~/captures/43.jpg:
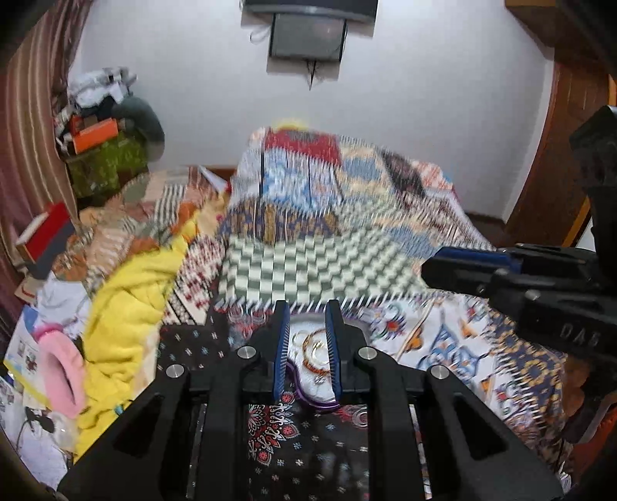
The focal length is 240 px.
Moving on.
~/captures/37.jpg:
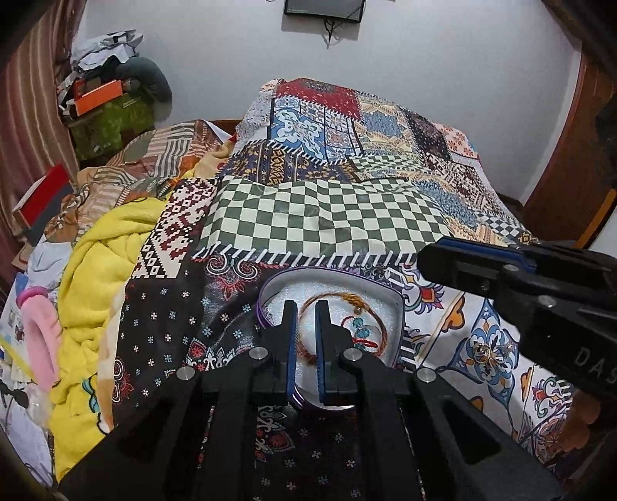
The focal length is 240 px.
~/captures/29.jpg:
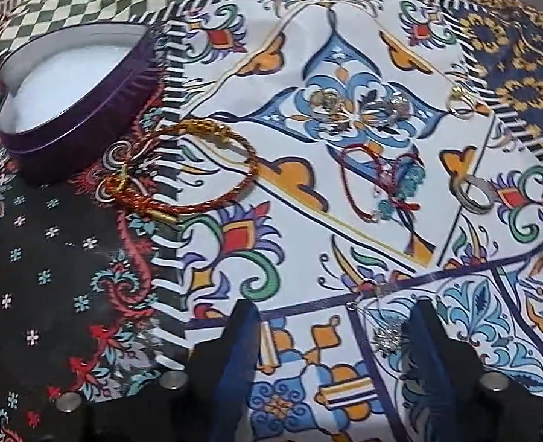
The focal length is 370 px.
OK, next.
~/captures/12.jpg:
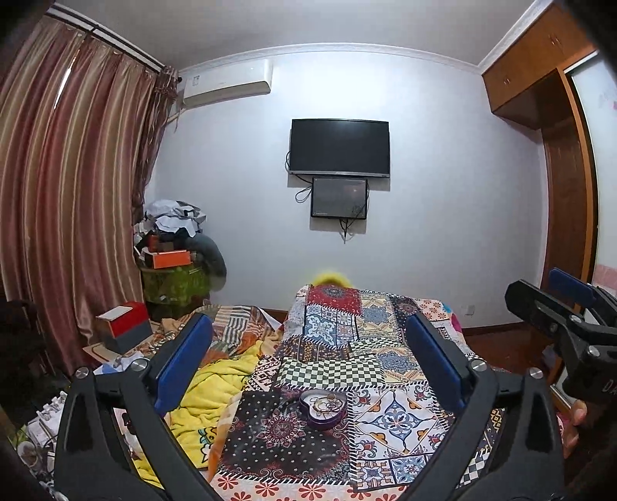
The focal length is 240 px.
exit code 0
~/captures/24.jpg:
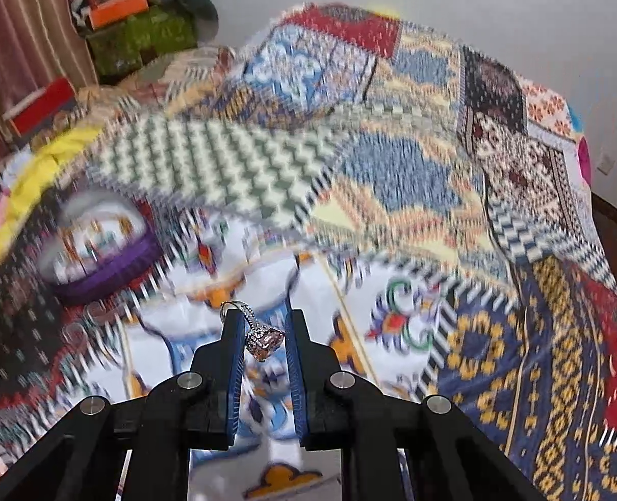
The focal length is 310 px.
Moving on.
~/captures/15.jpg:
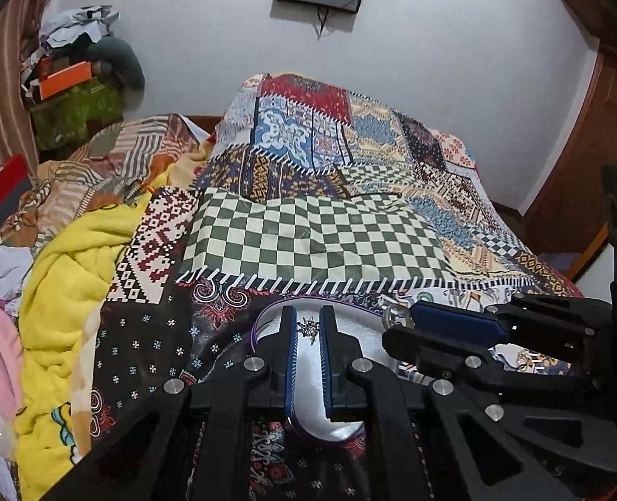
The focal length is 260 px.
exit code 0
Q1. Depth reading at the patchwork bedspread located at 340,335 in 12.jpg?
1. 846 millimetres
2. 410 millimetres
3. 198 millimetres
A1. 1

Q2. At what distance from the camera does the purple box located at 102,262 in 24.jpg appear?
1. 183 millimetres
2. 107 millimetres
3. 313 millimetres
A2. 1

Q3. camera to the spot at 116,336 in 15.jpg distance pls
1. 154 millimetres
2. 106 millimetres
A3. 1

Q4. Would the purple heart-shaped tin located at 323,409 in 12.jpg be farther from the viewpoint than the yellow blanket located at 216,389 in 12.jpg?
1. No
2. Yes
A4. 1

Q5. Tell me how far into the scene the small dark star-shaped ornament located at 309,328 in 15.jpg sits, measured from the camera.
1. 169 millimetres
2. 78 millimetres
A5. 1

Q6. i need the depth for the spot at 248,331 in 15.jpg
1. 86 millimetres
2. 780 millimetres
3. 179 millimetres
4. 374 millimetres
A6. 3

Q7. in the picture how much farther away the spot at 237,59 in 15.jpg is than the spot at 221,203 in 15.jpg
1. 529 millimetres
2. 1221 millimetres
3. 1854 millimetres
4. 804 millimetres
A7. 4

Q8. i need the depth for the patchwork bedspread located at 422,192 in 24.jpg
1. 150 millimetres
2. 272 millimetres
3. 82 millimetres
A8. 2

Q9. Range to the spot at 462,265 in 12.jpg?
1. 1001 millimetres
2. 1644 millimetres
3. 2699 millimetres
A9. 2

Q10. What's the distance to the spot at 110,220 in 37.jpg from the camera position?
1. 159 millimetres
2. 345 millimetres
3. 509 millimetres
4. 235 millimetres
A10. 4

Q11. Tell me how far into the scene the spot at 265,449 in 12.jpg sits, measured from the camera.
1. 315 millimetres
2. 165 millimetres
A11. 1

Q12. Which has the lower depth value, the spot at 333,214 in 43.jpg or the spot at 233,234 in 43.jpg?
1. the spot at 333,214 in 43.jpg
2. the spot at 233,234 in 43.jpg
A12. 2

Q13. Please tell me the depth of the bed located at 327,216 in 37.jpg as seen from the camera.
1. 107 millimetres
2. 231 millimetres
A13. 2

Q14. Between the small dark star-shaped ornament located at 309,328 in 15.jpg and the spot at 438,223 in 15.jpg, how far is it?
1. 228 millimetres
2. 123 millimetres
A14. 1

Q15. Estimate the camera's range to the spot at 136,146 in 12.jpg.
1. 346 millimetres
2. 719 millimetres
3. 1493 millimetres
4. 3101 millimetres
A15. 3

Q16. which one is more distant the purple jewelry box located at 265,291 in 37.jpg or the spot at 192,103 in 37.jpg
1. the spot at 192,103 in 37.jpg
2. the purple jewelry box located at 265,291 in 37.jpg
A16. 1

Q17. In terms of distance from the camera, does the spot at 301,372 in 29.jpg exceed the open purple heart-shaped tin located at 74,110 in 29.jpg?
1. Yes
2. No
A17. 2

